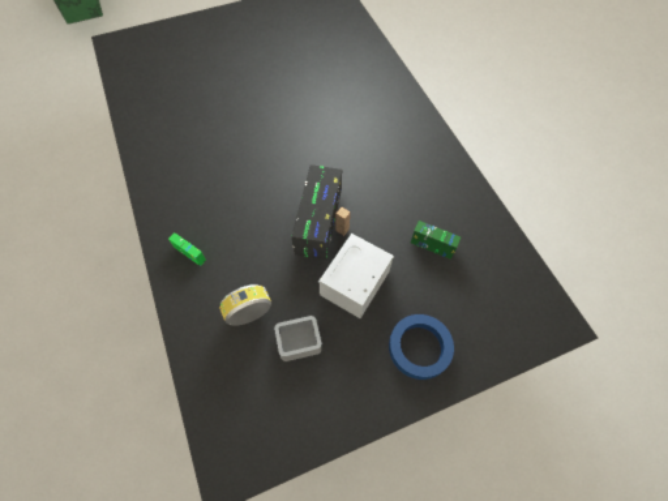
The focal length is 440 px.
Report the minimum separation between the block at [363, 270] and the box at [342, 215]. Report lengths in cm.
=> About 3.5 centimetres.
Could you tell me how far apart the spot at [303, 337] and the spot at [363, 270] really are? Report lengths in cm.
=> About 16.0 centimetres.
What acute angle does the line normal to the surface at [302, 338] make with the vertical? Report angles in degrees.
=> About 0 degrees.
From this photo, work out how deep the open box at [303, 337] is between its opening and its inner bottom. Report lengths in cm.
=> About 2.8 centimetres.
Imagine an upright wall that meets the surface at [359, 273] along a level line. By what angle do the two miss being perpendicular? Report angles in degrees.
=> About 1 degree.
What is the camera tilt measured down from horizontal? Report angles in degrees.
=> About 63 degrees.
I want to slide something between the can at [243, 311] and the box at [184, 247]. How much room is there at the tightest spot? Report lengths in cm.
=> About 11.5 centimetres.
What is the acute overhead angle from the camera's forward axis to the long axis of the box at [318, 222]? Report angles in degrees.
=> About 10 degrees.
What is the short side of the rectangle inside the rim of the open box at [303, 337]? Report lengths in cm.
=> About 4.7 centimetres.
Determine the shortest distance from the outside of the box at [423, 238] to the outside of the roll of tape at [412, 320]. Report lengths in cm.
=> About 13.8 centimetres.
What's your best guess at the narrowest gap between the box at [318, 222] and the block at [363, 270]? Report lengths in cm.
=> About 2.8 centimetres.
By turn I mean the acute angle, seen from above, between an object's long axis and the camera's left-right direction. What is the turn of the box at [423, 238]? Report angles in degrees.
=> About 25 degrees.
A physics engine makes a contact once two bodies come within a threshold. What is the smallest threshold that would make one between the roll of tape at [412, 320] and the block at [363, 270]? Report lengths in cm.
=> About 6.3 centimetres.
